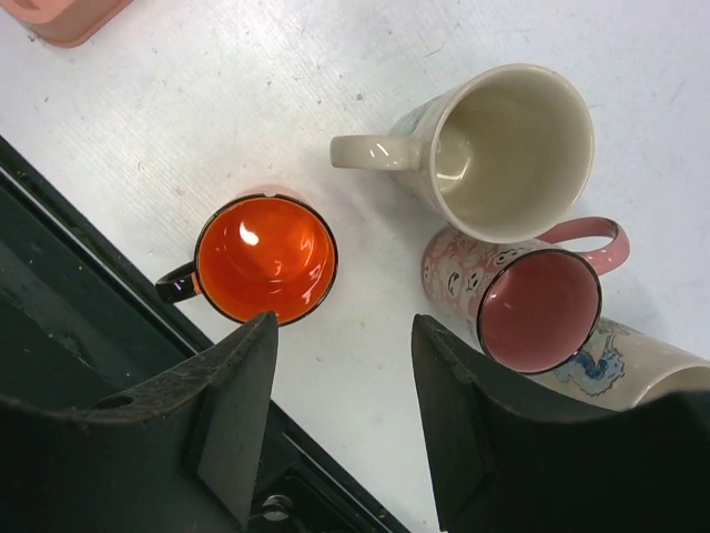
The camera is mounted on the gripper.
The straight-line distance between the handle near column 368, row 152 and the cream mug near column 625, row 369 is 23.4 cm.
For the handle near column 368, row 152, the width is 1.7 cm.
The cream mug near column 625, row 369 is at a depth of 30.0 cm.
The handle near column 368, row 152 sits 23.0 cm from the camera.
